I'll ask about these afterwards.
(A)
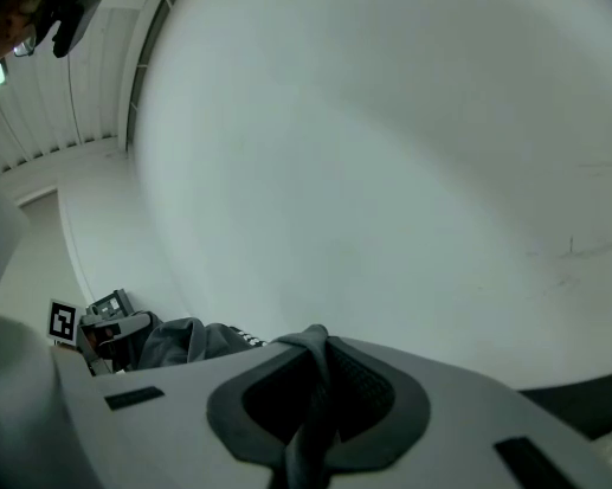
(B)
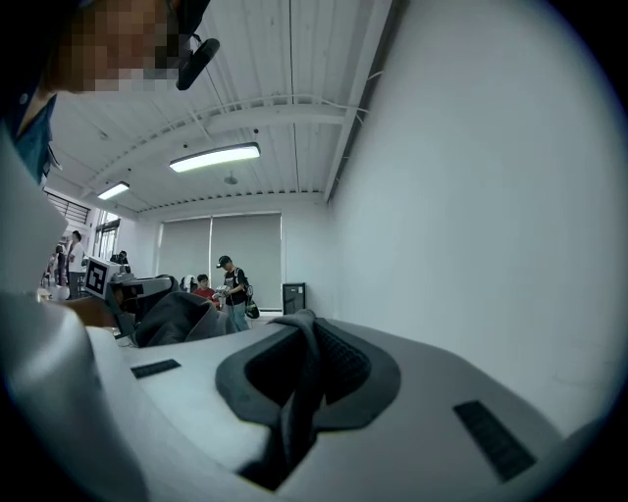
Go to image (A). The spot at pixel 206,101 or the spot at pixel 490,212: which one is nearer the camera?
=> the spot at pixel 490,212
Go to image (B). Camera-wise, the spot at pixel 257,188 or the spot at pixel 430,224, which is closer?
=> the spot at pixel 430,224
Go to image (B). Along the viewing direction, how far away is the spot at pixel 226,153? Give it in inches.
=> around 50.9 inches
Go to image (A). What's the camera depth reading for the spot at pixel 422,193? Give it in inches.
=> around 8.4 inches
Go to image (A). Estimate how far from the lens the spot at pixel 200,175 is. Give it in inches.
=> around 23.0 inches
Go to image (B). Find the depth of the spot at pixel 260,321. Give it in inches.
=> around 101.9 inches
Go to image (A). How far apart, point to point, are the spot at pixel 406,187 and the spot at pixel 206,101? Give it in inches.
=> around 24.8 inches
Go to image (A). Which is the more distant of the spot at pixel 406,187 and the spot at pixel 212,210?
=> the spot at pixel 212,210
